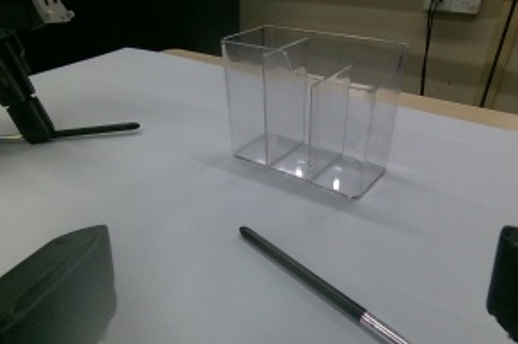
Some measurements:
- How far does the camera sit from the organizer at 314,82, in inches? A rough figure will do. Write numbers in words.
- Ten inches.
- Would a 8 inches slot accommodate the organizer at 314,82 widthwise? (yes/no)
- Yes.
